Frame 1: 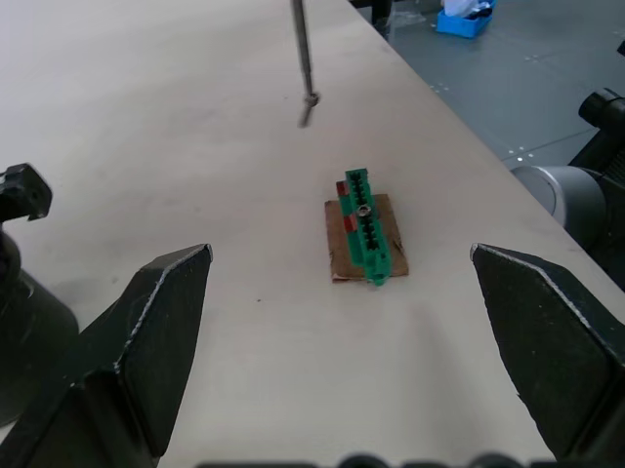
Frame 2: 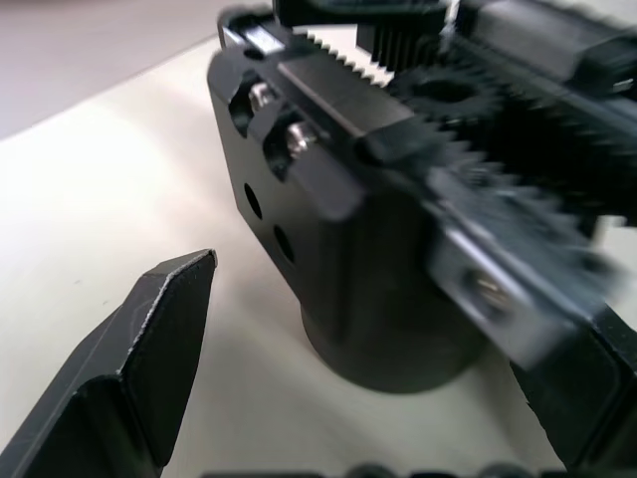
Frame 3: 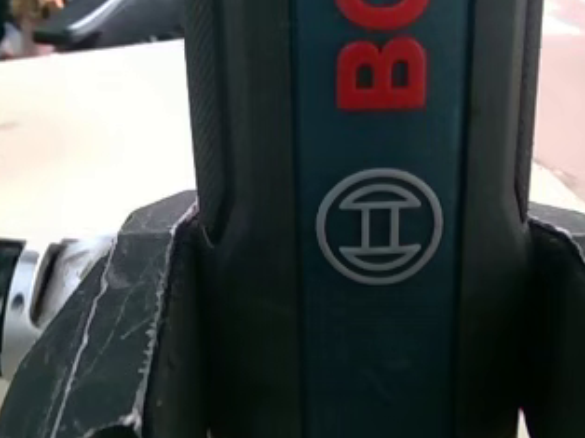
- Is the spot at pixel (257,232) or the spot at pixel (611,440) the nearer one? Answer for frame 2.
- the spot at pixel (611,440)
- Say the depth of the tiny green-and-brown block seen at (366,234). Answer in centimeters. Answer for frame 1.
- 13.0 centimeters
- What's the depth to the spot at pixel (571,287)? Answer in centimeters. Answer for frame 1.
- 7.1 centimeters
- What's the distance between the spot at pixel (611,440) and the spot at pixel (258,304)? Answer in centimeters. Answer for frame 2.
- 7.8 centimeters
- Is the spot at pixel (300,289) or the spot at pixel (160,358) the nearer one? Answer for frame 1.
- the spot at pixel (160,358)
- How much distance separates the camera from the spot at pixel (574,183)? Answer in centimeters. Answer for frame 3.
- 50.1 centimeters
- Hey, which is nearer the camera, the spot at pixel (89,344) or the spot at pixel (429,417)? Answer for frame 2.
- the spot at pixel (89,344)
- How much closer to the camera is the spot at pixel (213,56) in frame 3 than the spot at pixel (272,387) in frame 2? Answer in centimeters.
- 2.7 centimeters
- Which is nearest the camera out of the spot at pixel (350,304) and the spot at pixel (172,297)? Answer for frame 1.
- the spot at pixel (172,297)
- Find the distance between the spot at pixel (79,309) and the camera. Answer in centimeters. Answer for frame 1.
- 14.2 centimeters
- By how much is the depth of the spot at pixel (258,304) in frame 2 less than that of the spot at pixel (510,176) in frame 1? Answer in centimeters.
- 5.7 centimeters
